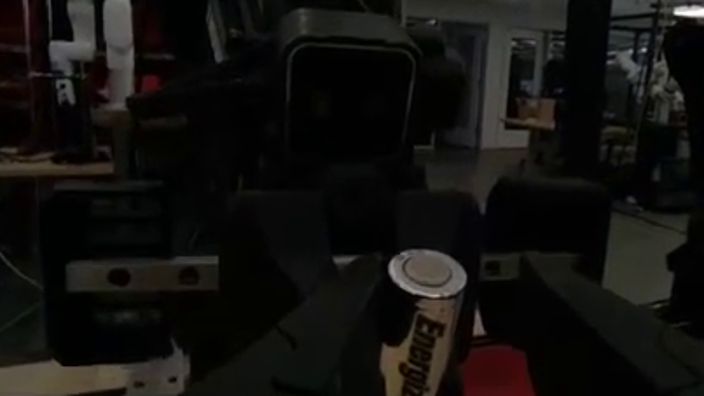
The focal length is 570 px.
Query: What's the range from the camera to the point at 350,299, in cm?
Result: 8.4
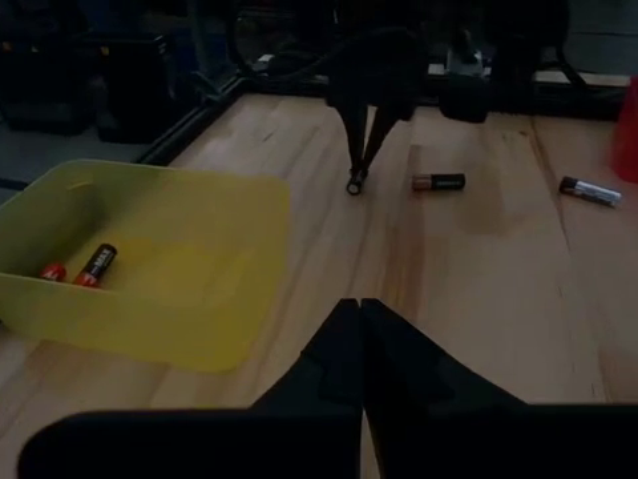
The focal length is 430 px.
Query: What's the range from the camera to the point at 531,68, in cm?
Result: 51.9
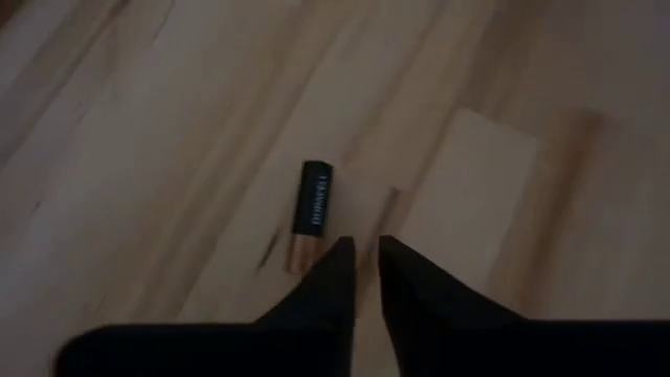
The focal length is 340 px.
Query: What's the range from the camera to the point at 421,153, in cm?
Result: 15.3
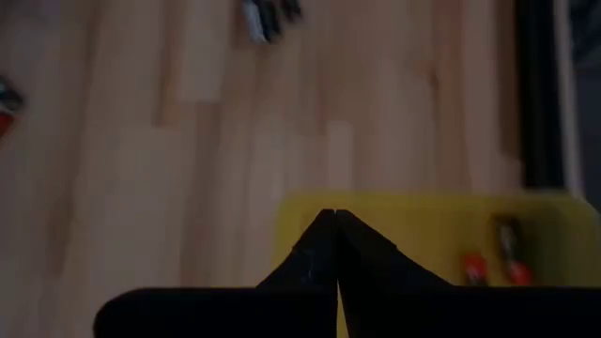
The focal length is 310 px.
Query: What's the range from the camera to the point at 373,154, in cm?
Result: 25.6
